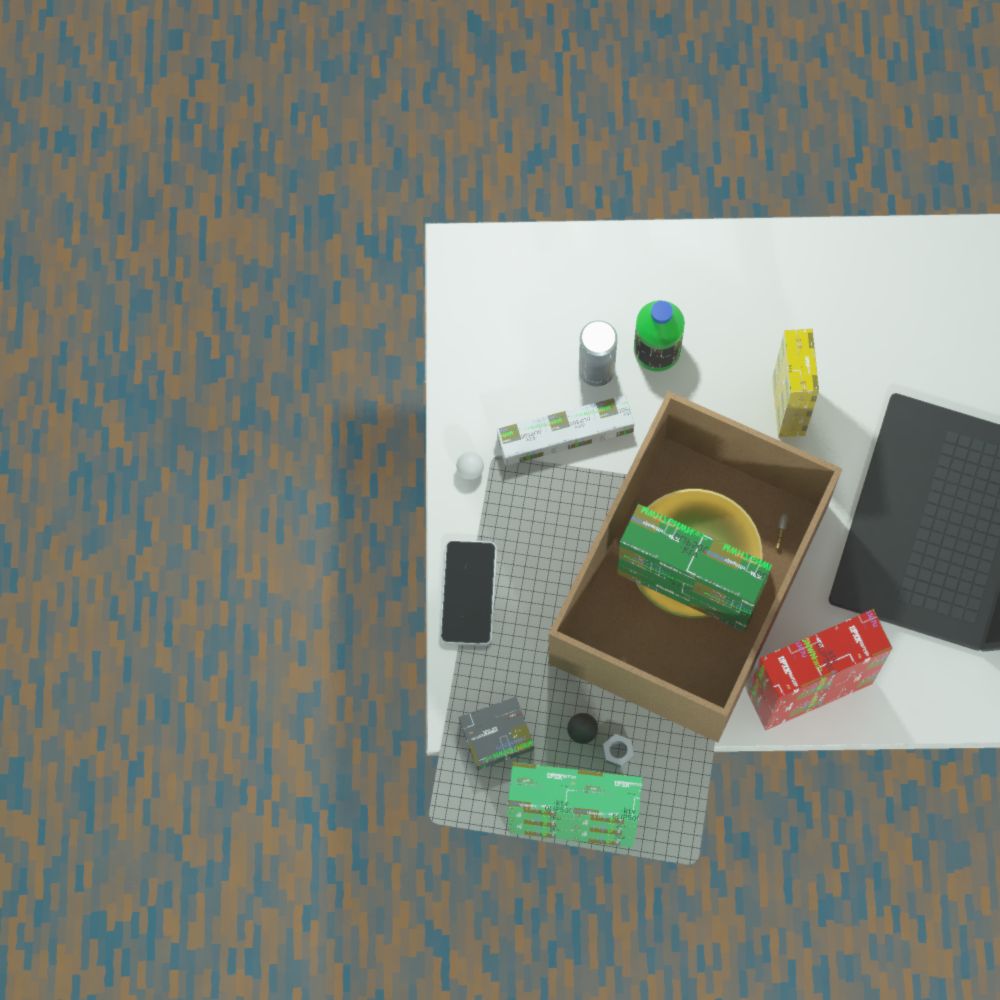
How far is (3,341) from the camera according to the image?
14.226ft

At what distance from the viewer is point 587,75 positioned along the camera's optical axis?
14.671 ft

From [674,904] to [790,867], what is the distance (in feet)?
0.659

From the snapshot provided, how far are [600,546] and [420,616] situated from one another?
89.6 centimetres

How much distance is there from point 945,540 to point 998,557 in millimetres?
77

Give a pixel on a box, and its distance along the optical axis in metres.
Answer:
(573,804), 3.160 metres

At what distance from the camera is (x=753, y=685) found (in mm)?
3339

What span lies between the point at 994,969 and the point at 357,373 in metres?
1.477

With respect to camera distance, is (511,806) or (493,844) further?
(493,844)

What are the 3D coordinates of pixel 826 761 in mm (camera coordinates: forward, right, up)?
(4087, 544, -435)

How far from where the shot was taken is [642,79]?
446.7cm

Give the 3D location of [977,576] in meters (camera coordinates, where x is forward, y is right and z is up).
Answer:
(3.441, 0.669, -0.107)

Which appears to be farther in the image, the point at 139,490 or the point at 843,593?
the point at 139,490

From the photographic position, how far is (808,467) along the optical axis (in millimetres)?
3358

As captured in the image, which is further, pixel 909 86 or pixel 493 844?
pixel 909 86

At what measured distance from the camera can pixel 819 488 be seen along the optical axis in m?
3.415

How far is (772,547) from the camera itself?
3467 mm

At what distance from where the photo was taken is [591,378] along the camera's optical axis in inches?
138.42
